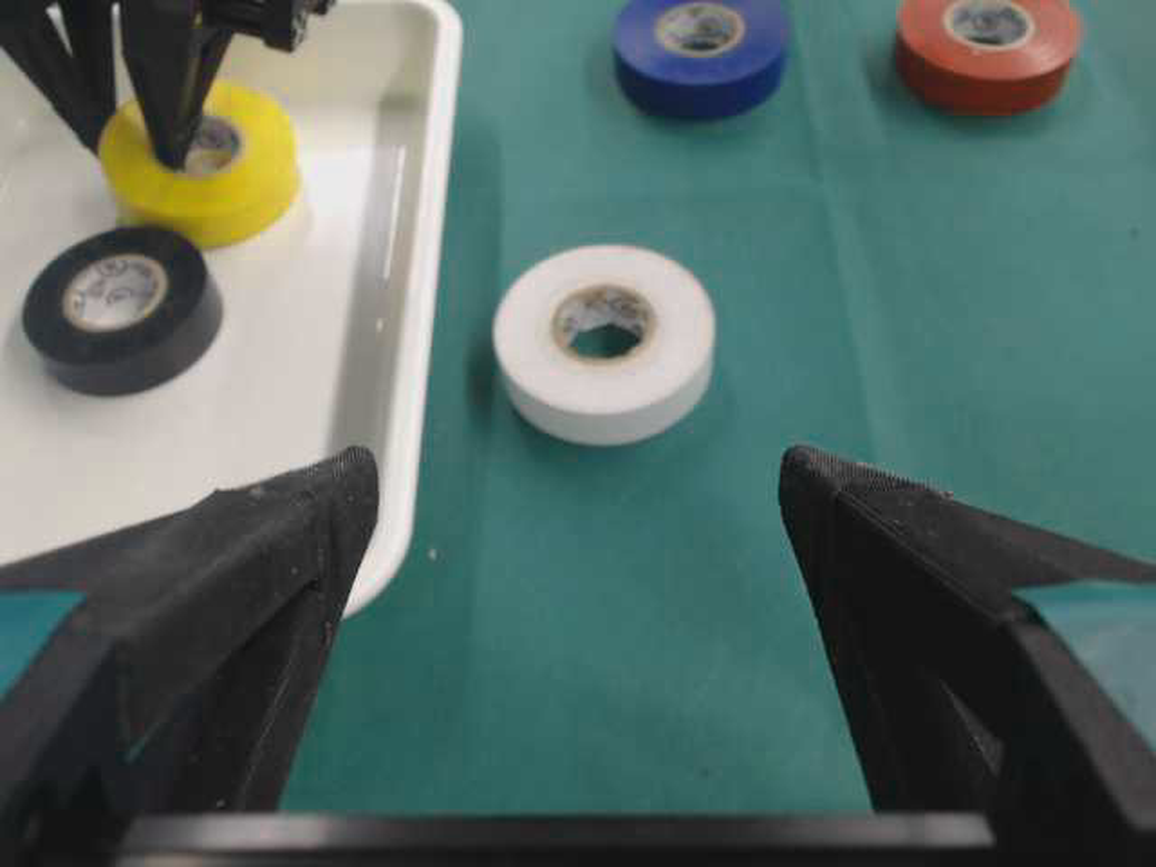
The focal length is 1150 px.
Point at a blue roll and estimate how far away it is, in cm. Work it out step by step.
Location: (699, 62)
Endpoints: (616, 59), (786, 59)
Size in the image = 786 − 616 = 170 px
Physical size ≈ 7.0 cm
Distance = focal length × physical size ÷ size in the image = 1150 × 7.0 ÷ 170 = 47.4 cm
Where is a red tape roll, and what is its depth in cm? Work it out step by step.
Location: (972, 55)
Endpoints: (896, 57), (1073, 57)
Size in the image = 1073 − 896 = 177 px
Physical size ≈ 6.9 cm
Distance = focal length × physical size ÷ size in the image = 1150 × 6.9 ÷ 177 = 44.8 cm
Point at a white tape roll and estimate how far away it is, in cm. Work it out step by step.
Location: (624, 398)
Endpoints: (495, 345), (712, 345)
Size in the image = 712 − 495 = 217 px
Physical size ≈ 7.3 cm
Distance = focal length × physical size ÷ size in the image = 1150 × 7.3 ÷ 217 = 38.7 cm
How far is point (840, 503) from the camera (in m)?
0.14
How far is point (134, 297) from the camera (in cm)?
41.7
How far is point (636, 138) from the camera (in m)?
0.48
